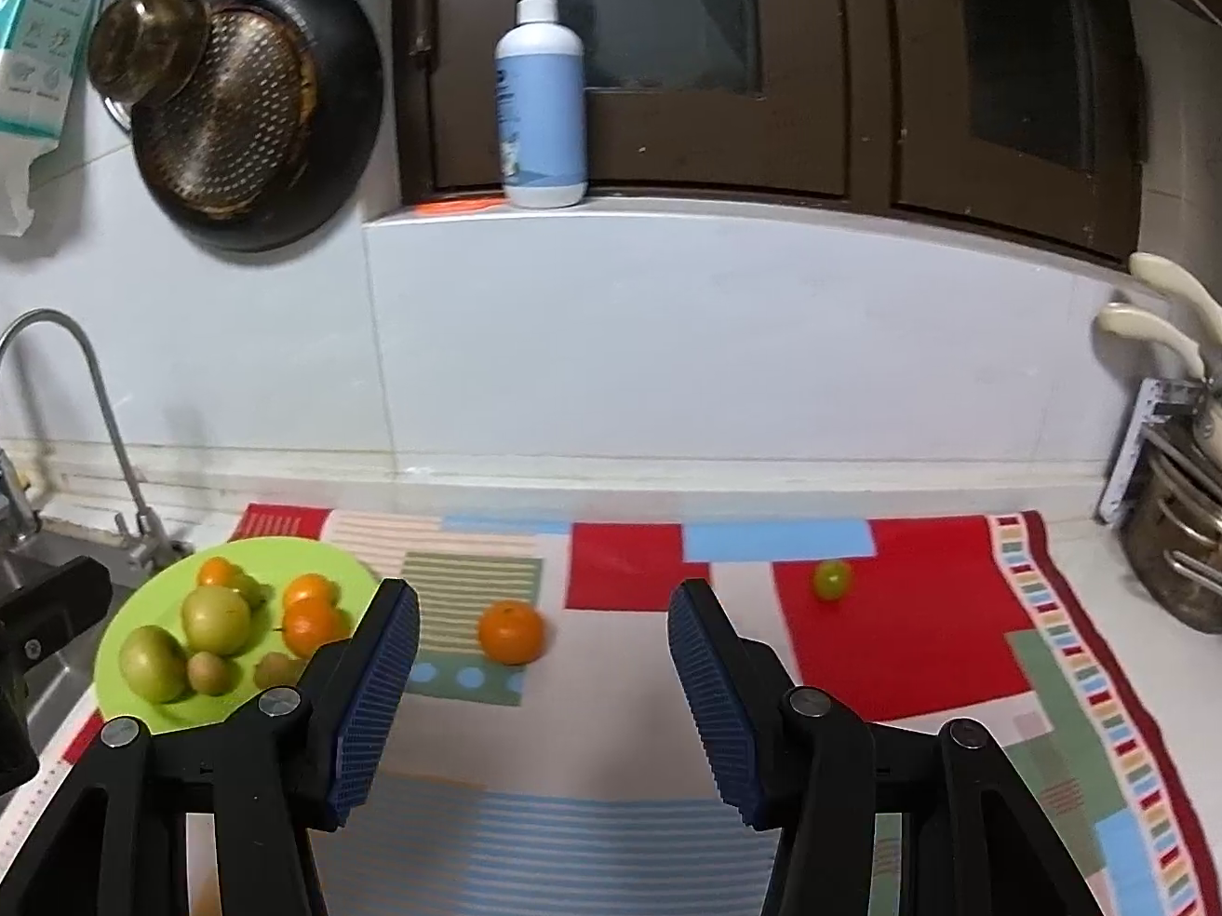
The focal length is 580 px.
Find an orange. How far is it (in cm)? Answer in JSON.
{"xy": [512, 629], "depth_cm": 32.6}
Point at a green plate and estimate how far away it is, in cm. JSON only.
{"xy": [274, 561], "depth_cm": 40.3}
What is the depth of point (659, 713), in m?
0.29
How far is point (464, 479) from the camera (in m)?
0.46
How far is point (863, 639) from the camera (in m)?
0.33
